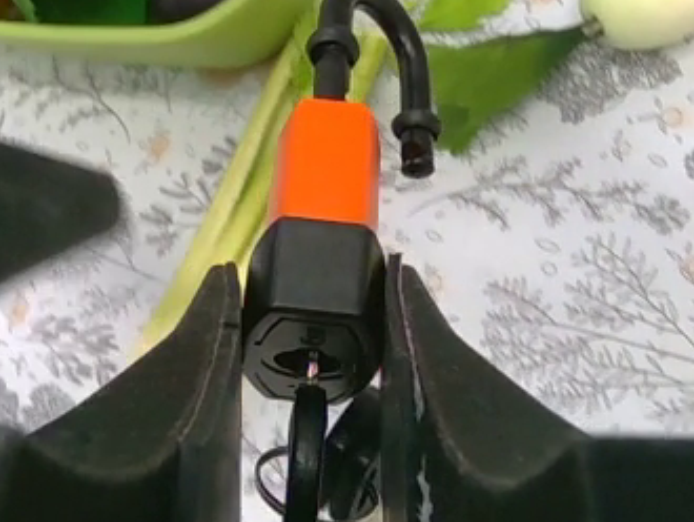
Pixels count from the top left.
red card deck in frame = no
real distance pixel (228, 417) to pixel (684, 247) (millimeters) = 308
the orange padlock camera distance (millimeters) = 136
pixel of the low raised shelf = no low raised shelf in this image
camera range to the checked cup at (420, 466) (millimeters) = can't see any checked cup
